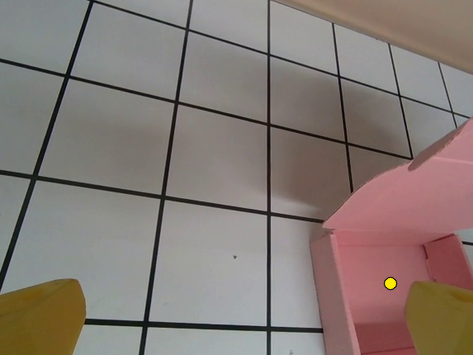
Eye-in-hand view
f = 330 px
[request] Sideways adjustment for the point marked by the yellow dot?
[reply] Right: 150 mm
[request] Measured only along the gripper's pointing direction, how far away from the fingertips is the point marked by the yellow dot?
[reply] About 178 mm
